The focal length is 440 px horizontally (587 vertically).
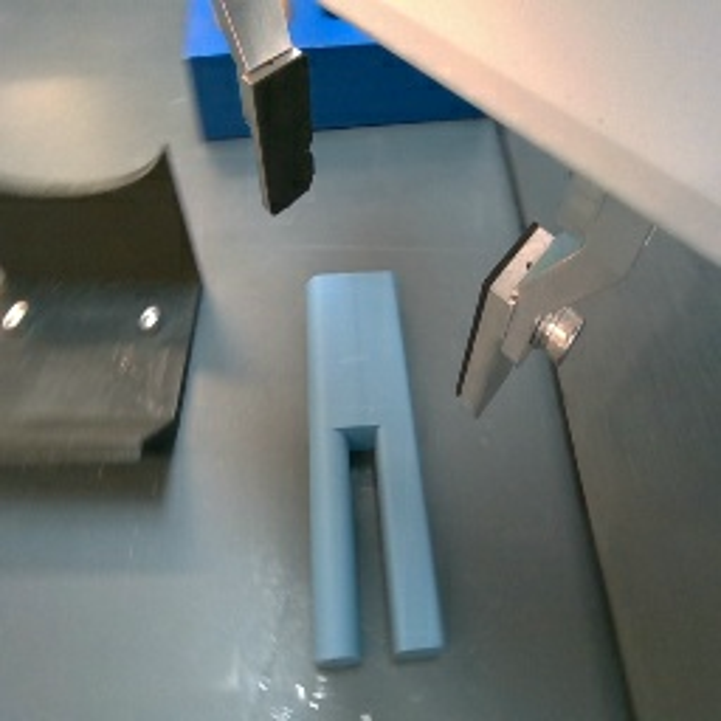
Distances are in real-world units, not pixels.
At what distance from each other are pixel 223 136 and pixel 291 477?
0.218 metres

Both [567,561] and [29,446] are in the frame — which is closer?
[29,446]

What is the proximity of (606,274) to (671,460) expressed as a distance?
0.138 metres

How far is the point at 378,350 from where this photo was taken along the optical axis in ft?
0.761

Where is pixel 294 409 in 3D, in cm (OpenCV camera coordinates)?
(-3.1, 2.0, 23.9)

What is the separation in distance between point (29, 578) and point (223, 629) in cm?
9.2

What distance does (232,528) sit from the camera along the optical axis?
0.210 meters

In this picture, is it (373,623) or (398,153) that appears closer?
(373,623)

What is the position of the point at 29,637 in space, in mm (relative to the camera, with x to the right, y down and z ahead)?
(-139, 90, 188)

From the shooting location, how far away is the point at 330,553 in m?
0.187

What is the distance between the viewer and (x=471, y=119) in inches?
14.04

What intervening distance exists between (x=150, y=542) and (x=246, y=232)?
15.9 centimetres

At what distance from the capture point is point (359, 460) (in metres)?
0.226

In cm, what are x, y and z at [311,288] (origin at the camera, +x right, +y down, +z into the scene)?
(-2.3, -3.1, 25.1)

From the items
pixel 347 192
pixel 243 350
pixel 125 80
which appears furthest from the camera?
pixel 125 80

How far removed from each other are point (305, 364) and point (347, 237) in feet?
0.265

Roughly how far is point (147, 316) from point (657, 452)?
26.3cm

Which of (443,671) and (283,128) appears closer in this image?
(283,128)

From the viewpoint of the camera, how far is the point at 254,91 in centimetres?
13.9

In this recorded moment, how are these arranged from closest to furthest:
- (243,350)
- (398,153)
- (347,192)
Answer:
(243,350), (347,192), (398,153)

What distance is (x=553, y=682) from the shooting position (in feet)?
0.606

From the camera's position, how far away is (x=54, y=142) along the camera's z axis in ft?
1.094

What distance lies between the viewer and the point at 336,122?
0.342 meters
